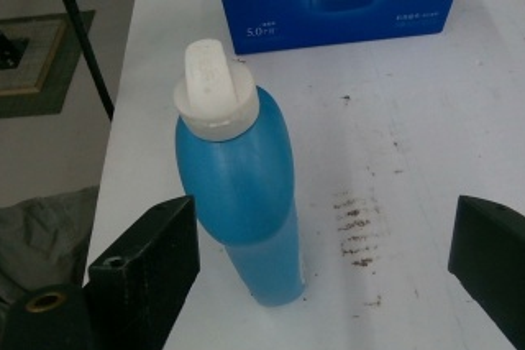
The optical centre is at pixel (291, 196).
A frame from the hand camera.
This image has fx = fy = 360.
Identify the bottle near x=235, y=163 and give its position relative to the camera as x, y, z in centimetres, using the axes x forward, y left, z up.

(14.7, 2.3, 1.4)

